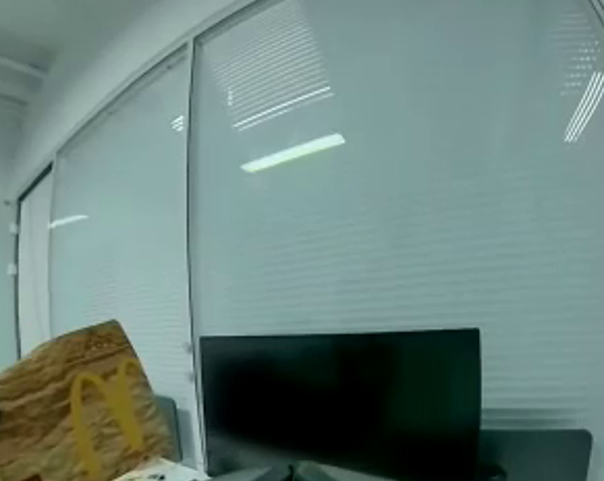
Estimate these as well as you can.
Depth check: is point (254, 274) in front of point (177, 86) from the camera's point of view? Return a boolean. True
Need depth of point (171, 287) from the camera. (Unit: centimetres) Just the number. 100.0
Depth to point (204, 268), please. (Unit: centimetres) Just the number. 94.9
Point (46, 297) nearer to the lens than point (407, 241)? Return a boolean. False
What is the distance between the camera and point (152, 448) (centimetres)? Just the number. 30.0
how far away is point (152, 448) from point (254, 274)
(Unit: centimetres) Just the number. 57.7
